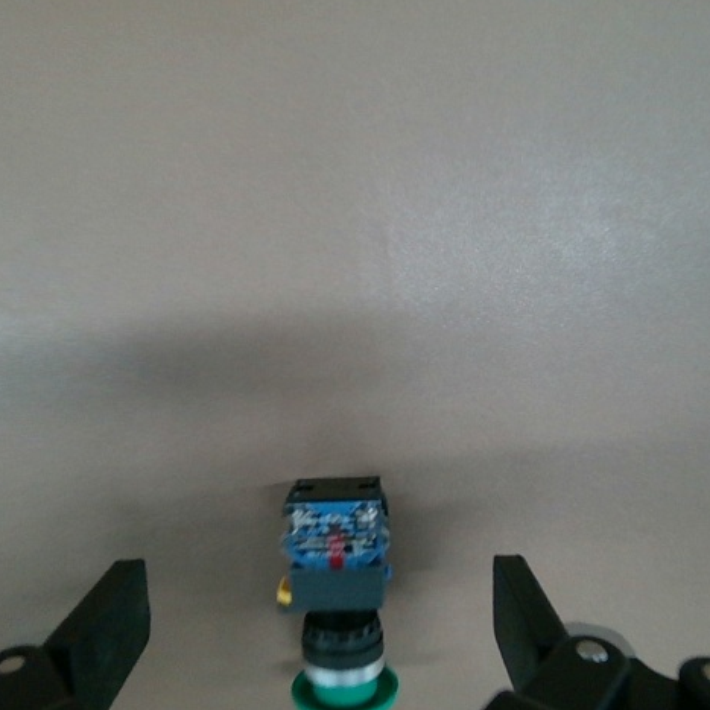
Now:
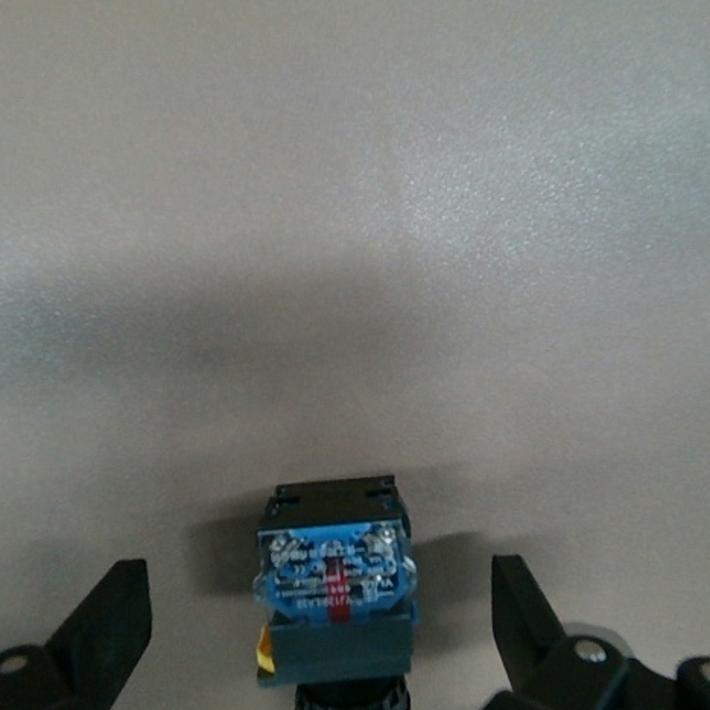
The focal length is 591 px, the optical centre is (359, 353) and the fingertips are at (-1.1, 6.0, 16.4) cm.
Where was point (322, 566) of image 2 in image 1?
[326, 529]
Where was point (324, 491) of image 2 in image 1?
[330, 483]
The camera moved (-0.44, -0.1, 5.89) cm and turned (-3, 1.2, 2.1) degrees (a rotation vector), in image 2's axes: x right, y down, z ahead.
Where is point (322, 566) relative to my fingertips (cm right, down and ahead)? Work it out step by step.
Same point in image 1: (326, 529)
Lens distortion: small
Without the rotation = (326, 529) rotated by (3, -1.2, -2.1) degrees = (320, 497)
Disparity in y = 497 - 566 = -69 px
Pixels from centre = 497 - 353 = 144 px
Depth = (focal length · move down - pixels from centre · move ahead) / disparity = (591 · (-0.1) - 144 · 5.89) / (-69) = (-59.1 - 848.16) / (-69) = -907.26 / (-69) = 13.1 cm
Right of the camera = (x - centre x) · depth / focal length = (322 - 359) · 13.1 / 591 = -0.8 cm
Down from the camera = (y - centre y) · depth / focal length = (566 - 353) · 13.1 / 591 = 4.7 cm
Offset = (right, down, depth) - fingertips = (-0.8, 4.7, 13.1) - (-1.1, 6.0, 16.4) = (0.3, -1.3, -3.3) cm
Is that point where the fingertips would close? maybe
